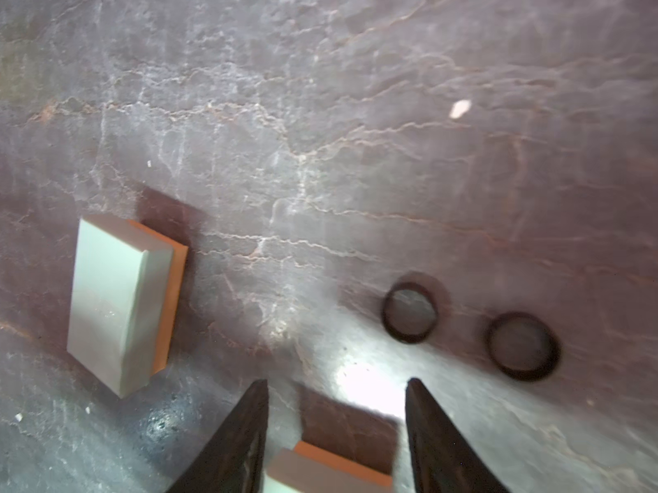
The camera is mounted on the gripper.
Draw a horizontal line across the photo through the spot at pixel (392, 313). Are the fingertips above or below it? In the photo, the fingertips are below the spot at pixel (392, 313).
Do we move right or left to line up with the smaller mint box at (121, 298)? Left, judging by the image.
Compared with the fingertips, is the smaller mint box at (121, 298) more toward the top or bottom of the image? The smaller mint box at (121, 298) is nearer the top of the image than the fingertips.
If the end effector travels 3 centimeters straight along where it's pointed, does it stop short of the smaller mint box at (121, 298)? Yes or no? yes
